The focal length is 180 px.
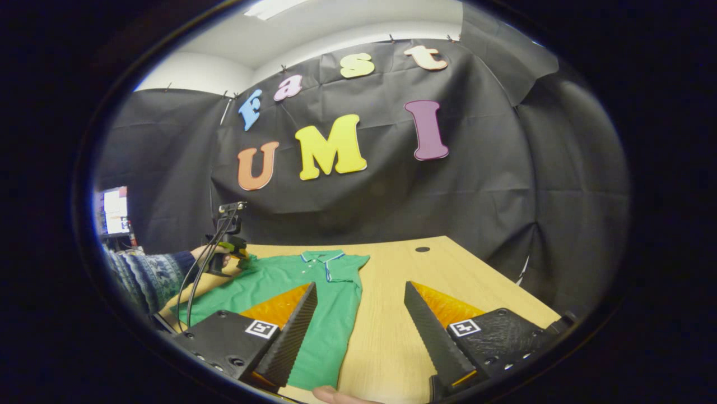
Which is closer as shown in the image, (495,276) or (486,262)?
(495,276)

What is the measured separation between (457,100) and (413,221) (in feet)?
2.267

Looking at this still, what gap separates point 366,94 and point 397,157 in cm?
42.1

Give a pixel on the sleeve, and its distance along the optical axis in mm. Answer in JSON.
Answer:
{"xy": [252, 271], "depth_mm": 490}

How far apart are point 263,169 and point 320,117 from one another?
459 millimetres

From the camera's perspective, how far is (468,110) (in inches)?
22.87

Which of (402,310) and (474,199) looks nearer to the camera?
(402,310)

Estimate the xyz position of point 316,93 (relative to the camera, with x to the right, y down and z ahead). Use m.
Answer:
(-0.251, -0.739, 0.806)

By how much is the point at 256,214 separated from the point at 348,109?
2.689 feet

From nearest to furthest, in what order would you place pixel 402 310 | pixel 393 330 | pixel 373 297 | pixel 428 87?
pixel 393 330 → pixel 402 310 → pixel 373 297 → pixel 428 87

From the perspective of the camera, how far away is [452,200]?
2.283ft

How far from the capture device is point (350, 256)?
63.0cm

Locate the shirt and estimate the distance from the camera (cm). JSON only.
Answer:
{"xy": [335, 313], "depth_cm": 28.3}

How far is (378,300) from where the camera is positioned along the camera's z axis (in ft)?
1.073

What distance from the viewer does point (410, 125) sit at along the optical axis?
0.680 metres

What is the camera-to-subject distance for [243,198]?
0.920 metres

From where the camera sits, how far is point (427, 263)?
0.481m

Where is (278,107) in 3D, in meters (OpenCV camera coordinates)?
(-0.515, -0.717, 0.880)

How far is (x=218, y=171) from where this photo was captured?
0.922 meters
